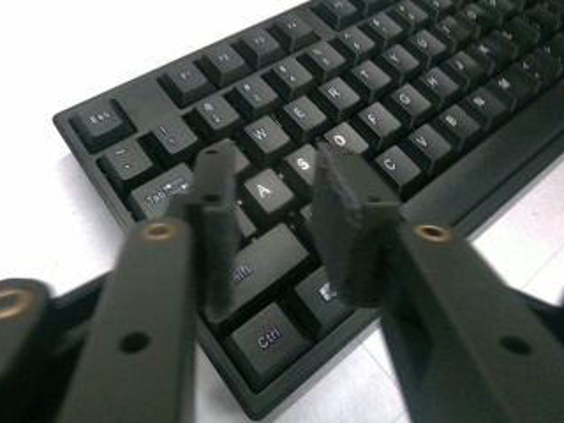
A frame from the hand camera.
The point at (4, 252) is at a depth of 12.7cm.
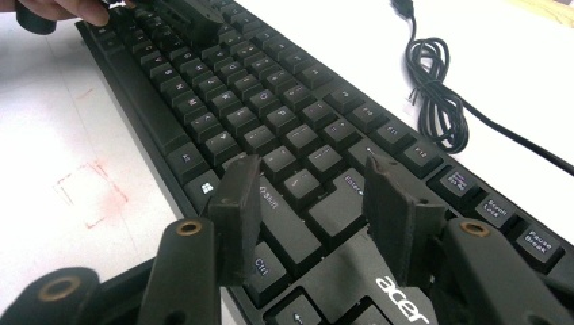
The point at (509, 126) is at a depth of 19.4cm.
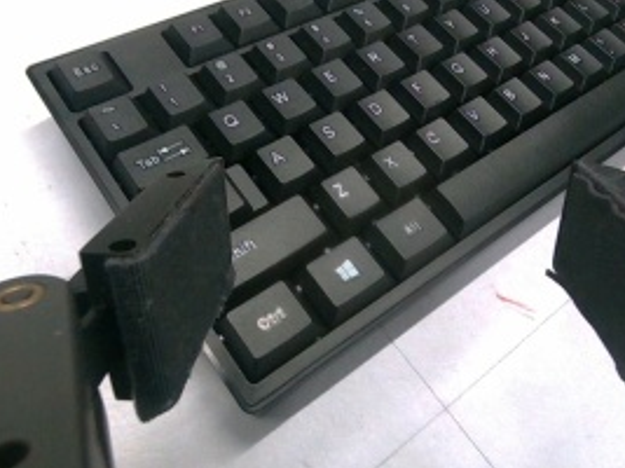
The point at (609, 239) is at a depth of 8.5cm.
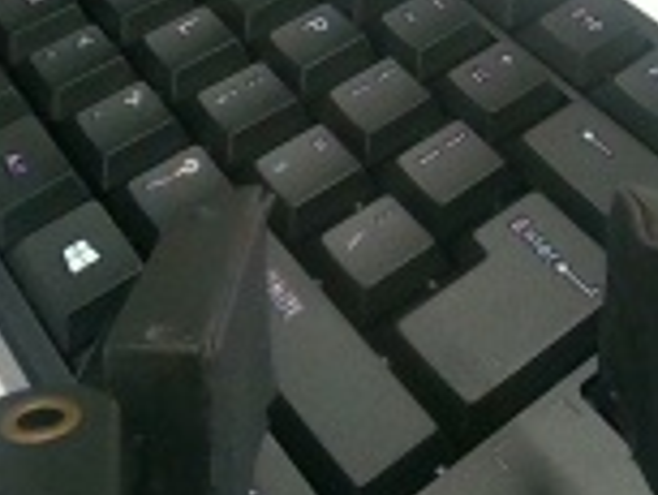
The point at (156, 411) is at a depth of 7.4cm.
